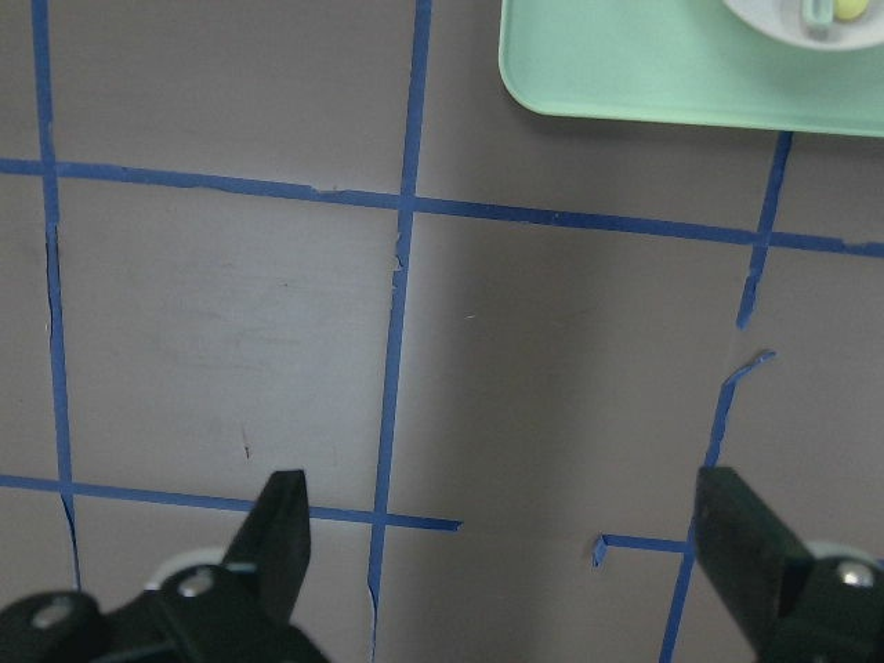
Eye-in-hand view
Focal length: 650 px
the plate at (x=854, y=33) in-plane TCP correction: 226 mm to the right; 166 mm up.
